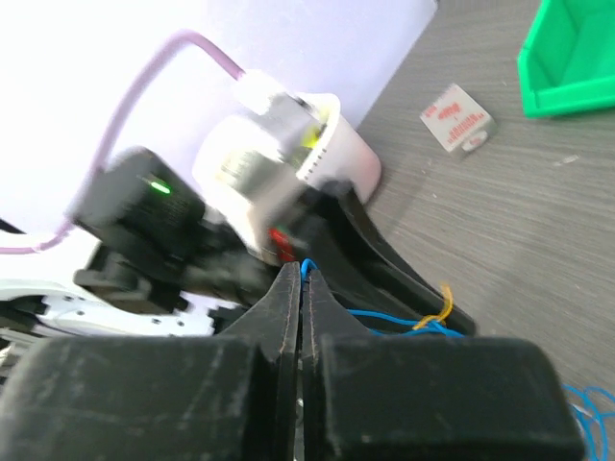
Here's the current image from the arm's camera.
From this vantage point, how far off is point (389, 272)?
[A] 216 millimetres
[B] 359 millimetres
A
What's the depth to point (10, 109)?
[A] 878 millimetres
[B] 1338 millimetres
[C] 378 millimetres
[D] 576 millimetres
D
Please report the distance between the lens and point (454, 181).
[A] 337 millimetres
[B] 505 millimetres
B
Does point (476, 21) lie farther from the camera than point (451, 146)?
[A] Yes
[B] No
A
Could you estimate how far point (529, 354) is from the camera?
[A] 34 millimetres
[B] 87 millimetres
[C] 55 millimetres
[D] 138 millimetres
A
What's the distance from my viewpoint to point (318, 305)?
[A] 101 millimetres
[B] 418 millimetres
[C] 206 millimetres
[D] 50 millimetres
A
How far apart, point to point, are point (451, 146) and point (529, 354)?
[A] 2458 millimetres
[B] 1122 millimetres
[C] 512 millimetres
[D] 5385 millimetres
C
